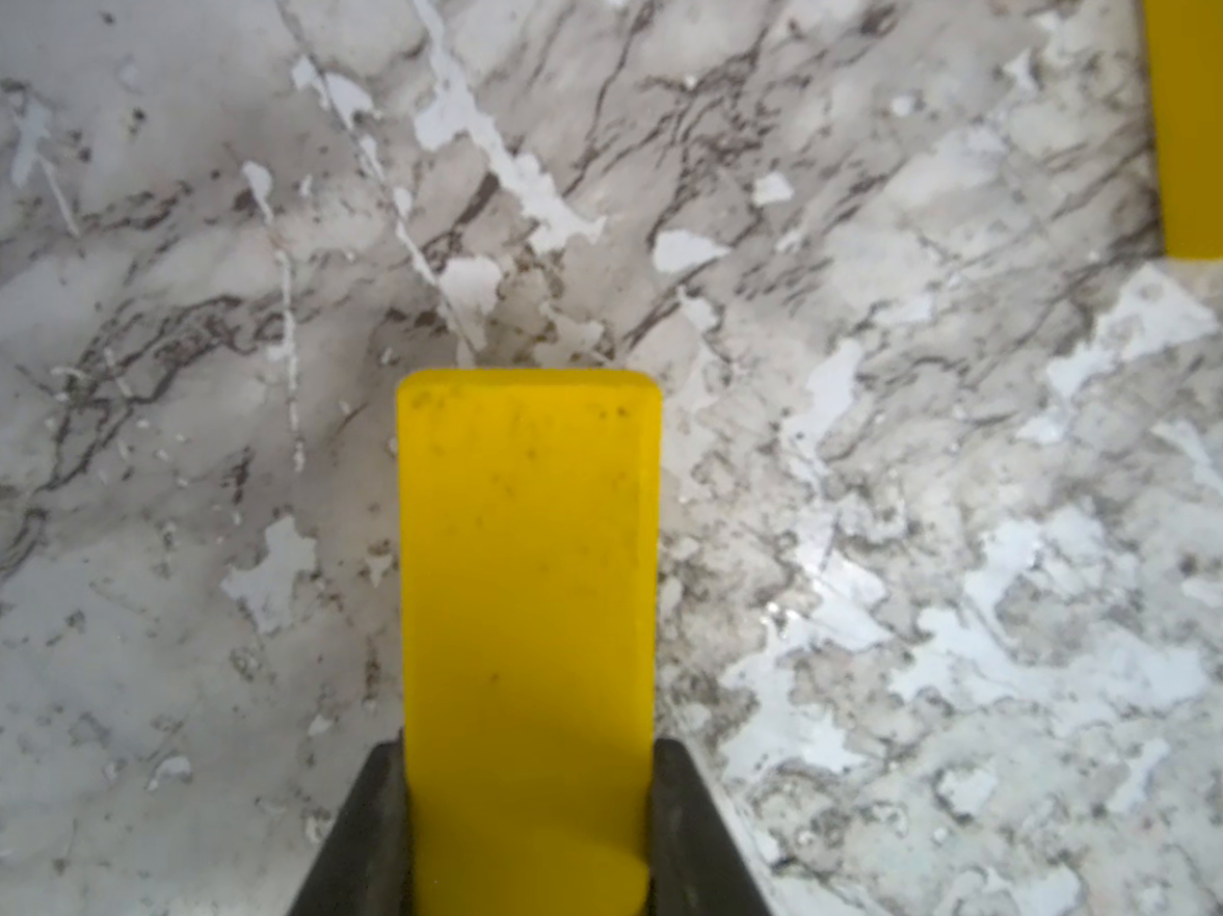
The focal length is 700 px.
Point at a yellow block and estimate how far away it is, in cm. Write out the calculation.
Pixel: (572, 788)
Edge pixels: (403, 678), (653, 678)
Size in the image = 653 - 403 = 250 px
Actual size ≈ 2.7 cm
Distance from the camera = focal length × actual size / size in the image = 700 × 2.7 / 250 = 7.6 cm
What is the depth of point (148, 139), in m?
0.09
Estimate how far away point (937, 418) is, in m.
0.10
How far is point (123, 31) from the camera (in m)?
0.09
